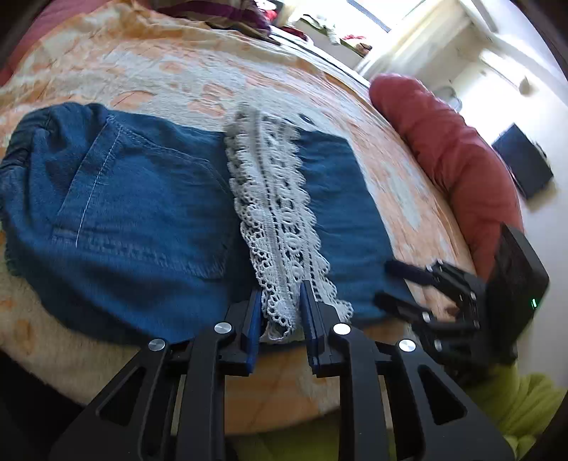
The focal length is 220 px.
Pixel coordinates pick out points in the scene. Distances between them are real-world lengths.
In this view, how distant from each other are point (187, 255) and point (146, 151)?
87 mm

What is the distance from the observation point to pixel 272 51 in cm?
43.0

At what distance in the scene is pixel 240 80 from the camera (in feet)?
1.01

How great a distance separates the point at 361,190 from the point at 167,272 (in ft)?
0.74

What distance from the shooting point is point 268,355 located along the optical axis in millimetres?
122

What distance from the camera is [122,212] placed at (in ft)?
0.31

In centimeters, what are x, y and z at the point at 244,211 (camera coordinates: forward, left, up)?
(13.8, 2.4, 1.4)

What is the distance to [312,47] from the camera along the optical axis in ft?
3.42

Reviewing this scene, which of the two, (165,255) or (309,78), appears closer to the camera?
(165,255)

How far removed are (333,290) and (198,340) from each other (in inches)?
4.17

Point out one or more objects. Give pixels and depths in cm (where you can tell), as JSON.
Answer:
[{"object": "white lace hem band", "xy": [277, 220]}, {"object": "red bolster", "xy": [443, 141], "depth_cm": 55.7}]

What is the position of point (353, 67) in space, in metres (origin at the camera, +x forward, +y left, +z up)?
(2.174, -0.956, 2.227)

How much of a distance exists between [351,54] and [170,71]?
2.93 m

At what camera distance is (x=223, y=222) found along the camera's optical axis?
142 millimetres

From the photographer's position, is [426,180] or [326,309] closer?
[326,309]

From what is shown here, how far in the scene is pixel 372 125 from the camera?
0.57 meters

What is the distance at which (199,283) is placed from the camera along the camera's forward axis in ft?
0.35

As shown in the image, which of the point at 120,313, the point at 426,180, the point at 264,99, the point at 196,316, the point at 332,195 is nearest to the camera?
the point at 120,313
